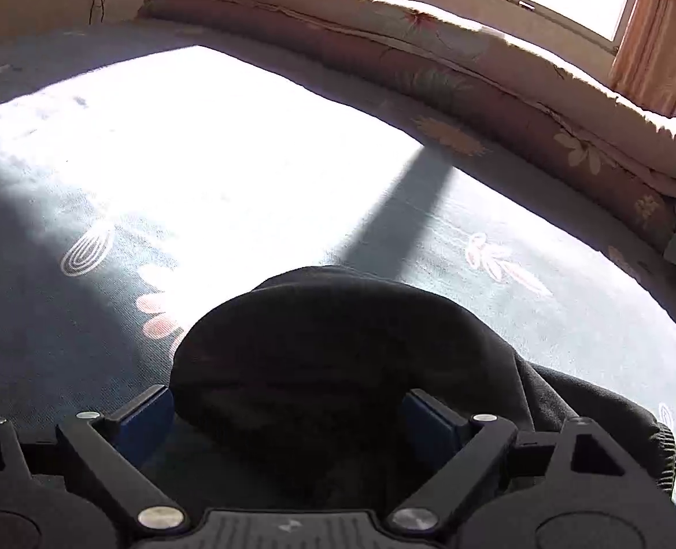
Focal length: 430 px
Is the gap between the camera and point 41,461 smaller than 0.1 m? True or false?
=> true
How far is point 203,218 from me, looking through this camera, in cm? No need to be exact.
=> roughly 38 cm
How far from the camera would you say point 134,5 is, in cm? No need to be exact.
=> roughly 153 cm
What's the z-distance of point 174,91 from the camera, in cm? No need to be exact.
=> roughly 61 cm
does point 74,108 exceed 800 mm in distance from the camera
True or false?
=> false
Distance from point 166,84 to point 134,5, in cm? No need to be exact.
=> roughly 142 cm
